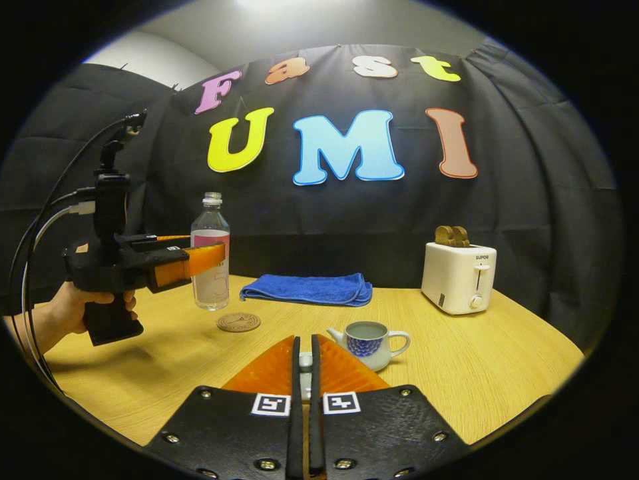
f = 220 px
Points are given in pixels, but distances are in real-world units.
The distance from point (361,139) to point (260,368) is 69.0 centimetres.
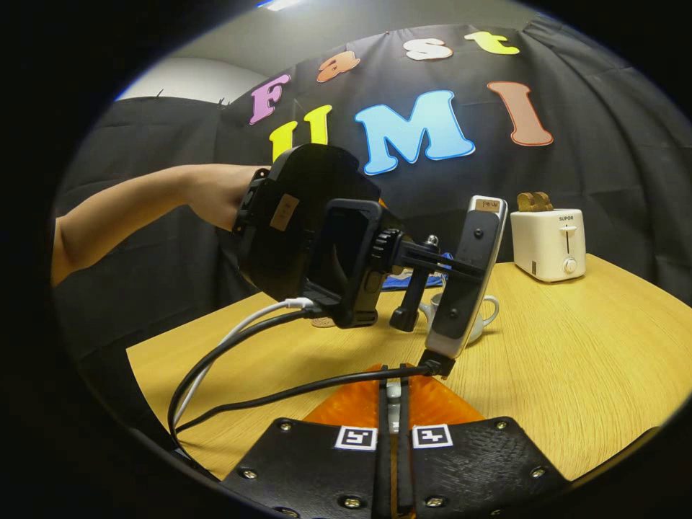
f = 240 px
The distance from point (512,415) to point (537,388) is 4.3 centimetres.
